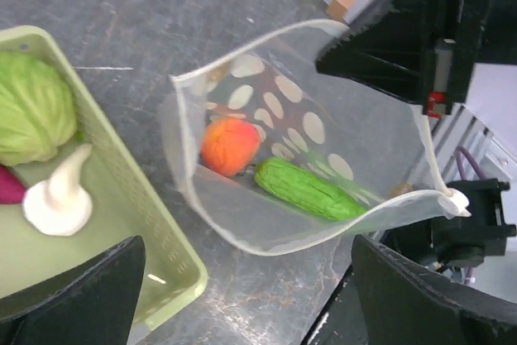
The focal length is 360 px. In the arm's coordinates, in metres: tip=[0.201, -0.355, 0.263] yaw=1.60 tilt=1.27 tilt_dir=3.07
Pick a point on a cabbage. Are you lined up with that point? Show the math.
Cabbage: at (9, 106)
Spot straight below the gripper: (188, 292)
Gap right in the image ≈ -0.158 m
Gap up in the image ≈ 0.144 m
Image right, in the arm's axes = (cos(yaw), sin(yaw)) = (cos(1.60), sin(1.60)) = (-0.029, 1.000)
Image up, in the arm's axes = (-sin(yaw), cos(yaw)) = (-1.000, -0.029)
Move = gap right × image right + gap up × image up = -0.158 × (-0.029, 1.000) + 0.144 × (-1.000, -0.029) = (-0.139, -0.162) m
New position = tip + move = (0.201, -0.355) + (-0.139, -0.162) = (0.062, -0.517) m
Distance to move = √((-0.139)² + (-0.162)²) = 0.213 m
Lined up (within 0.02 m)? 0.213 ≥ 0.02, so no
